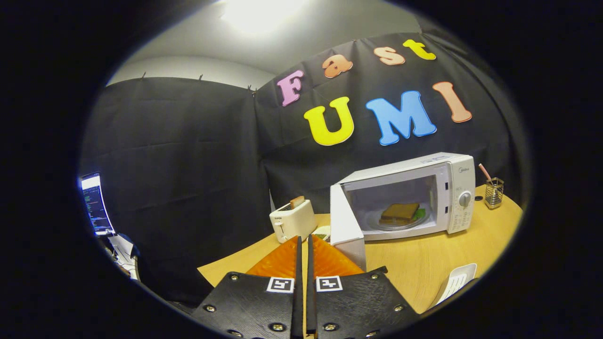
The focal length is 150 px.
The scene depth at the toaster @ (293,220) is 56.3 cm.
The food @ (399,213) sits 44.1 cm from the camera.
The point at (233,129) and the point at (375,86) differ in depth, and the closer of them is the point at (375,86).
The z-distance from the camera to the point at (424,199) is 41.0 cm.
The point at (326,163) sits 91.9 cm from the camera.
Of the point at (416,95) and the point at (264,198), nearest the camera position is the point at (416,95).
In this image, the depth of the point at (261,151) is roughly 116.9 cm.
The food @ (399,213) and the toaster @ (293,220) are 39.0 cm apart.
